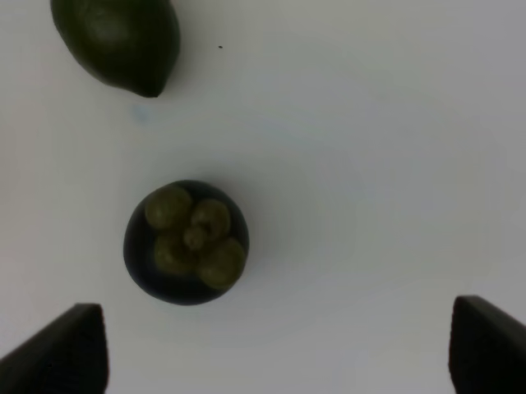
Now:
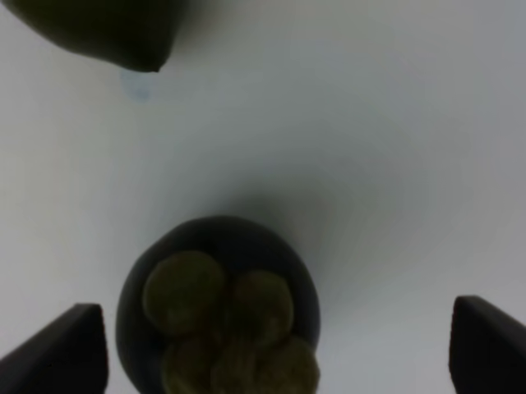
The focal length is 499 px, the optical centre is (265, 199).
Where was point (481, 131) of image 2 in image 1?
[341, 136]
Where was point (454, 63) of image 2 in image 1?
[320, 96]
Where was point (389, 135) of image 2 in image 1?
[285, 139]
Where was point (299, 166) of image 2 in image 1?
[229, 159]
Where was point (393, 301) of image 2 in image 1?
[297, 250]
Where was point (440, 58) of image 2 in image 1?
[311, 93]
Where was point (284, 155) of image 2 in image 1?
[219, 153]
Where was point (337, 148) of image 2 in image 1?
[253, 148]
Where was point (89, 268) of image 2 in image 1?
[89, 231]
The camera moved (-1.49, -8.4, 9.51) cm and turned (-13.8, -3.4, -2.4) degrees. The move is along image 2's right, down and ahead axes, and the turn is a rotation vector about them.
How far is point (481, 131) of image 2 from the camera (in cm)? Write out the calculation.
In image 1: (341, 136)
Lens distortion: small
Without the rotation = (341, 136) rotated by (13.8, 3.4, 2.4) degrees = (383, 10)
Shift in y = 10 - 131 = -121 px
Pixels from centre = 10 - 199 = -189 px
Depth = (focal length * move down - pixels from centre * move ahead) / shift = (499 * (-8.4) - (-189) * 9.51) / (-121) = (-4191.6 - (-1797.39)) / (-121) = -2394.21 / (-121) = 19.8 cm
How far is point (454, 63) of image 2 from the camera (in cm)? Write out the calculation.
In image 1: (320, 96)
Lens distortion: small
Without the rotation = (320, 96) rotated by (13.8, 3.4, 2.4) degrees = (364, -37)
Shift in y = -37 - 63 = -100 px
Pixels from centre = -37 - 199 = -236 px
Depth = (focal length * move down - pixels from centre * move ahead) / shift = (499 * (-8.4) - (-236) * 9.51) / (-100) = (-4191.6 - (-2244.36)) / (-100) = -1947.24 / (-100) = 19.5 cm
